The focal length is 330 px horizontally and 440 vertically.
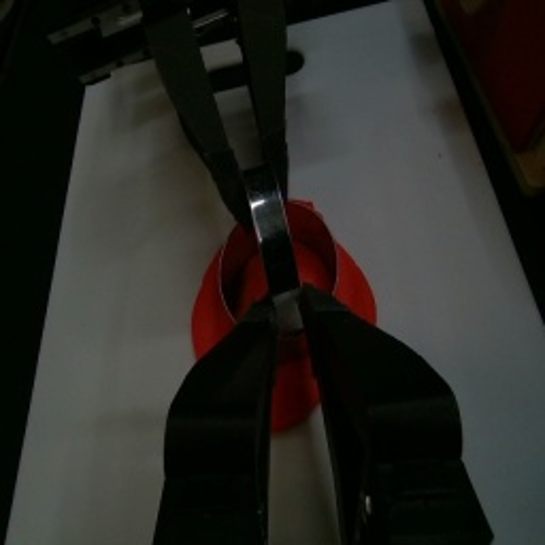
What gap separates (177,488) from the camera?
0.227 feet

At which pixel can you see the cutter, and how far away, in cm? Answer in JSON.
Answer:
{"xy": [260, 213], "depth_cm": 13.5}

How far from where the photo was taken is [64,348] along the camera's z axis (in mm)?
204

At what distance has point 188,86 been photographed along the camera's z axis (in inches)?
6.17

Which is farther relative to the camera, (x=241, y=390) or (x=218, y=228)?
(x=218, y=228)

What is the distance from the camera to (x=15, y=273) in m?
0.230

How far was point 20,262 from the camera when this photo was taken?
232 mm

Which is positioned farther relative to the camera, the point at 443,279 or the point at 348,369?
the point at 443,279

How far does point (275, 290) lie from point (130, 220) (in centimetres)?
14.2

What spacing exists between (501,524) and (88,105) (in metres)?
0.346

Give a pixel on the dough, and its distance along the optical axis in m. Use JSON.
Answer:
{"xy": [348, 288], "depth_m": 0.178}

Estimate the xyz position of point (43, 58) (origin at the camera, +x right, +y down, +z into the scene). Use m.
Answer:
(-0.216, -0.153, 0.314)

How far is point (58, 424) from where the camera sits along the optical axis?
188 mm

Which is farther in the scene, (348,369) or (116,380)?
(116,380)

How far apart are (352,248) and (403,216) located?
0.116 feet

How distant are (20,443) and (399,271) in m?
0.227

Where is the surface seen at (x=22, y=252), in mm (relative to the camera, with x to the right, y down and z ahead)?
(-177, -11, 235)

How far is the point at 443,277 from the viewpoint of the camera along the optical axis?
0.607 ft

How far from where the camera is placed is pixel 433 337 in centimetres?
17.5
